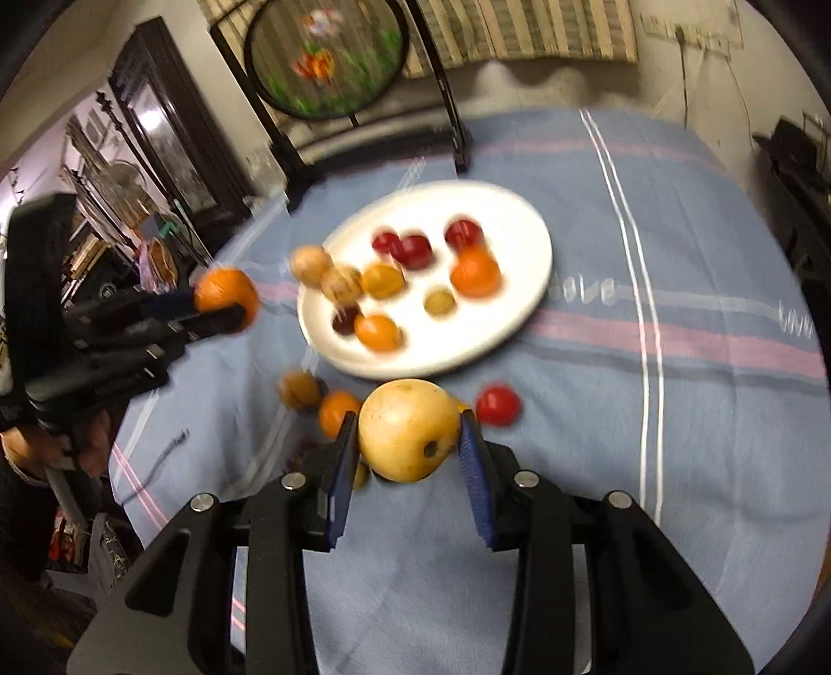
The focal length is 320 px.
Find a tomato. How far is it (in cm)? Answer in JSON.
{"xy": [497, 404], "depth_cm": 19.8}
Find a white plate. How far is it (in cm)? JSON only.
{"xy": [437, 345], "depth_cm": 26.3}
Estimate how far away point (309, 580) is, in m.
0.179
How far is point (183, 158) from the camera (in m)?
1.151
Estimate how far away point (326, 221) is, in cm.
47.1
